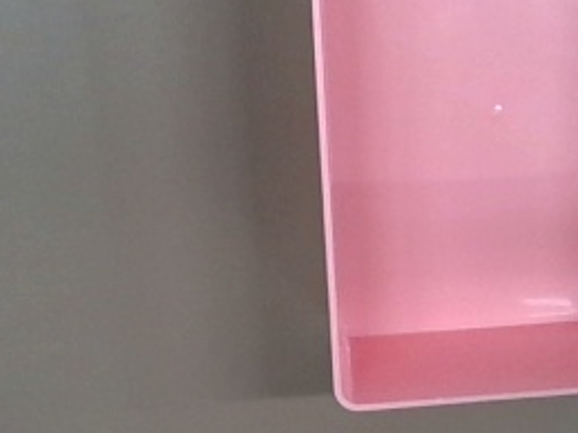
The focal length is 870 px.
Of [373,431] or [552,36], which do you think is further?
[373,431]

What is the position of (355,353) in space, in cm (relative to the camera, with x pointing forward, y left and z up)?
(57.9, -4.5, -9.3)

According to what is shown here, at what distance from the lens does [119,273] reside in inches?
23.25

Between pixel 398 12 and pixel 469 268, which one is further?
pixel 469 268

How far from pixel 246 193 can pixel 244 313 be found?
85 mm

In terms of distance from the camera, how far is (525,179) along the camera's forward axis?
1.922 ft

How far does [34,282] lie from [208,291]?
119 mm

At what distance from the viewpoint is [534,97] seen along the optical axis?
0.575 meters

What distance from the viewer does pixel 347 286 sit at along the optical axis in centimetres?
59.6

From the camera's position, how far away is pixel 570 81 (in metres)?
0.573

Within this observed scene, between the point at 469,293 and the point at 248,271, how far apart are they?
15.5 centimetres

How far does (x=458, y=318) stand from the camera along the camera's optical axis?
1.980ft

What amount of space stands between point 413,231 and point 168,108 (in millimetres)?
183

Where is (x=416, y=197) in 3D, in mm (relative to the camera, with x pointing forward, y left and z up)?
(586, -86, 12)

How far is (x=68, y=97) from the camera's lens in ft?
1.857

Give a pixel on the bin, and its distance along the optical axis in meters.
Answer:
[496, 126], 0.578 meters

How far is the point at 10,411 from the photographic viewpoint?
1.997 ft
